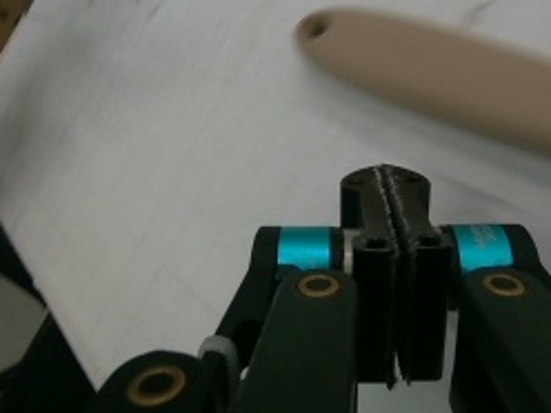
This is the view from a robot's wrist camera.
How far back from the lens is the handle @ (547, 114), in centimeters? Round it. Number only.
10
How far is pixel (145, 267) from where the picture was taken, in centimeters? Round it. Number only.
19
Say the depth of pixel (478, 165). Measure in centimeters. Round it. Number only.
11
